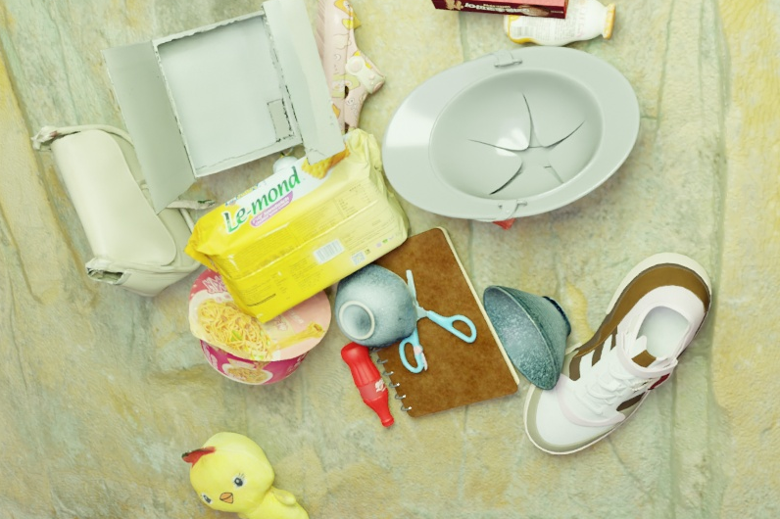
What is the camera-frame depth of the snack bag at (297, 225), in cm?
103.8
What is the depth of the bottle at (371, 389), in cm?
117.5
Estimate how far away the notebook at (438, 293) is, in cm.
111.9
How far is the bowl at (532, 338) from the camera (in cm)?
104.1
